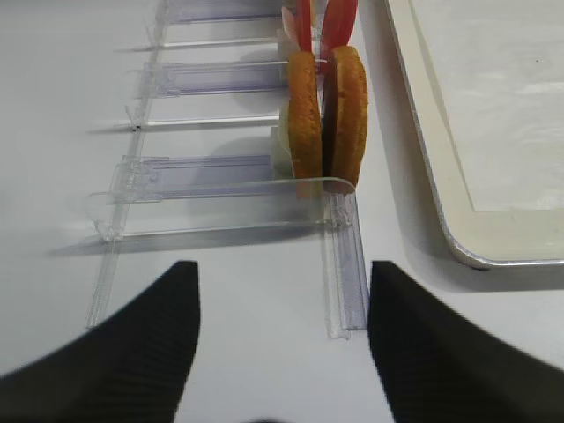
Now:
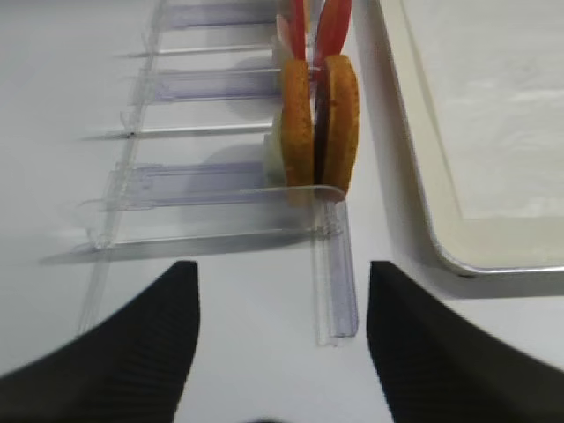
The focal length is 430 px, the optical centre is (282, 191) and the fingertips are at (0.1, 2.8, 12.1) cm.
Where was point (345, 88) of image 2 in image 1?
[353, 79]
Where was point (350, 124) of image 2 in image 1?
[359, 116]
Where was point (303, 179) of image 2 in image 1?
[311, 171]
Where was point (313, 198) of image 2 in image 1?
[321, 191]
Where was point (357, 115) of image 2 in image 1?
[366, 106]
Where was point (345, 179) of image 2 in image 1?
[354, 171]
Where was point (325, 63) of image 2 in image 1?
[332, 54]
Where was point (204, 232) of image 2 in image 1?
[212, 224]
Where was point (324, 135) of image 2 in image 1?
[332, 127]
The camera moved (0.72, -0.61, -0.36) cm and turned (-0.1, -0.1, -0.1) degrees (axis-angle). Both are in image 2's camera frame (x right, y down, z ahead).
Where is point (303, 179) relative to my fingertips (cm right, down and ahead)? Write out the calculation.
Same point in image 1: (311, 171)
Lens distortion: small
With the camera's turn undone = (311, 171) rotated by (0.1, 0.1, 0.1) degrees = (312, 170)
Shift in x = 312 - 303 = 9 px, too small to triangulate
Depth ≈ 27.4 cm
Right of the camera = (x - centre x) * depth / focal length = (303 - 282) * 27.4 / 430 = 1.3 cm
Down from the camera = (y - centre y) * depth / focal length = (179 - 191) * 27.4 / 430 = -0.8 cm
From the fingertips = (right, down, depth) - fingertips = (1.3, -0.8, 27.4) - (0.1, 2.8, 12.1) = (1.2, -3.6, 15.3) cm
Would closing now pinch that exact spot? no
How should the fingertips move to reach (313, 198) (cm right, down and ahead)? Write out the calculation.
Same point in image 1: (321, 191)
Lens distortion: small
With the camera's turn undone = (321, 191) rotated by (0.1, 0.1, 0.1) degrees = (322, 190)
Shift in x = 322 - 313 = 9 px, too small to triangulate
Depth ≈ 28.6 cm
Right of the camera = (x - centre x) * depth / focal length = (313 - 282) * 28.6 / 430 = 2.1 cm
Down from the camera = (y - centre y) * depth / focal length = (198 - 191) * 28.6 / 430 = 0.5 cm
From the fingertips = (right, down, depth) - fingertips = (2.1, 0.5, 28.6) - (0.1, 2.8, 12.1) = (2.0, -2.3, 16.5) cm
Would closing now pinch that exact spot? no
